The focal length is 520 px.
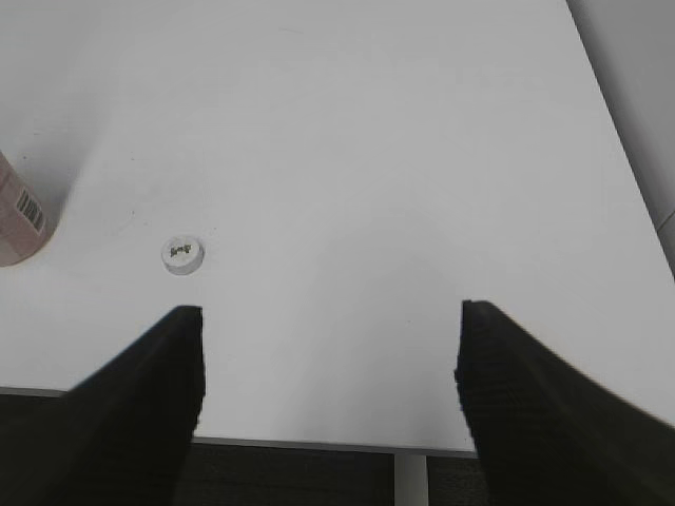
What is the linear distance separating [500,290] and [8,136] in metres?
0.45

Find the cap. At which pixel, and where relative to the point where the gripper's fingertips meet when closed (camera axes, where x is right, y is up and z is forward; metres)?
[182, 253], offset (-0.118, 0.010, 0.273)

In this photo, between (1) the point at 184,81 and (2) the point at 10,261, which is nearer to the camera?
(2) the point at 10,261

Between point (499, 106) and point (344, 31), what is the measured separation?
0.645ft

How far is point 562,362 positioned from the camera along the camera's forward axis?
9.1 cm

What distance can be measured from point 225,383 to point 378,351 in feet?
0.35

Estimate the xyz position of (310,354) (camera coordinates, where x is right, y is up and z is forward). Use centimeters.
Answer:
(-2.1, -8.4, 36.1)

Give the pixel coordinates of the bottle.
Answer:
(19, 216)

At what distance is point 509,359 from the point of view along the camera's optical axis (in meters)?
0.09

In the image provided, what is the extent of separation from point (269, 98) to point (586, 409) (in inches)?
18.86

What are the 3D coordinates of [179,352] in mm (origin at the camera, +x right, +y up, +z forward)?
(-31, -23, 101)

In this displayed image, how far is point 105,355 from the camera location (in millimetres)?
357

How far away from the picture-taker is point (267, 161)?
0.47 metres

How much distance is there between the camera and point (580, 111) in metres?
0.51

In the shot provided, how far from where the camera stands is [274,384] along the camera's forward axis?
0.35 metres

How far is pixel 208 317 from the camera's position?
376 millimetres

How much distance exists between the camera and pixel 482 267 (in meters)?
0.41

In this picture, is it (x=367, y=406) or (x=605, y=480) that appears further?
(x=367, y=406)

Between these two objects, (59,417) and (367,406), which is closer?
(59,417)
